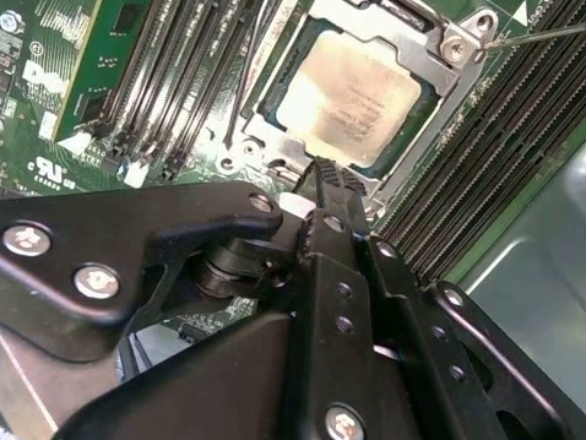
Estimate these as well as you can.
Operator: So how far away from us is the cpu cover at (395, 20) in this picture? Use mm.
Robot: Roughly 166 mm.
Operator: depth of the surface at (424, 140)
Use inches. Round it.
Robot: Roughly 8 in.
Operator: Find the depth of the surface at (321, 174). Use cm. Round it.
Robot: Roughly 16 cm.
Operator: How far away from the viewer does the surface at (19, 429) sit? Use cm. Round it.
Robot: Roughly 6 cm.
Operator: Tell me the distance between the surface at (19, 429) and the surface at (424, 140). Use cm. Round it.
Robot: Roughly 17 cm.
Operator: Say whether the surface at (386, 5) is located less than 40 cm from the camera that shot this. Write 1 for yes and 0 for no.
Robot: 1
